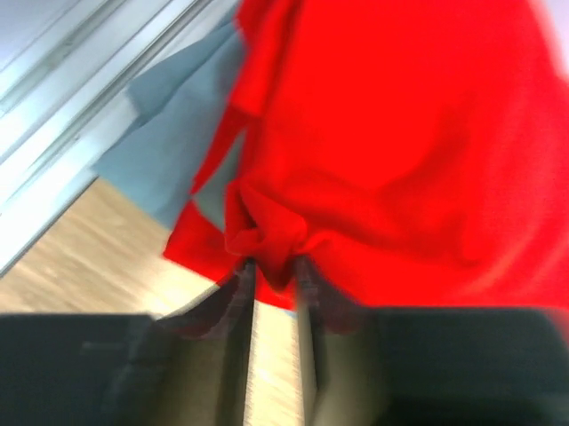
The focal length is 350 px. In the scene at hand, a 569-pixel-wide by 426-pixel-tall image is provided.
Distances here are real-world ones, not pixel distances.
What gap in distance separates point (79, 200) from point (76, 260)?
36 mm

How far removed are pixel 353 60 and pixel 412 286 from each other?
117mm

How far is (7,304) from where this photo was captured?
194 mm

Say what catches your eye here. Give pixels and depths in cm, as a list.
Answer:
- bright red t-shirt [401,133]: 18.2 cm

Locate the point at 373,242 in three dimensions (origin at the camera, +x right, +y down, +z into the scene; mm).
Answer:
(43, 13, 169)

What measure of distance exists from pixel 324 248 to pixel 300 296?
6.6 centimetres

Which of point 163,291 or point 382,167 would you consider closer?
point 382,167

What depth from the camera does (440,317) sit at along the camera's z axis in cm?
3.4

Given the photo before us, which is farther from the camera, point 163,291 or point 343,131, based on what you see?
point 163,291

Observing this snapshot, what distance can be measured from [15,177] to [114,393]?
0.687 feet

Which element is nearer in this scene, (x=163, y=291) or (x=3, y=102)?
(x=3, y=102)

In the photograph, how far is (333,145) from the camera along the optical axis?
6.83 inches

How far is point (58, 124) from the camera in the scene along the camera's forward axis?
7.56 inches

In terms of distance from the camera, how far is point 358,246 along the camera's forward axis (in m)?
0.167

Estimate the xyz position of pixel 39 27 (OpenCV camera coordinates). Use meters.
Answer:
(-0.130, -0.099, 0.182)

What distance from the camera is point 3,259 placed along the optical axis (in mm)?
190

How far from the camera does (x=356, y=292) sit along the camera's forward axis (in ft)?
0.542

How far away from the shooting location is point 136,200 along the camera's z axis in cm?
19.5
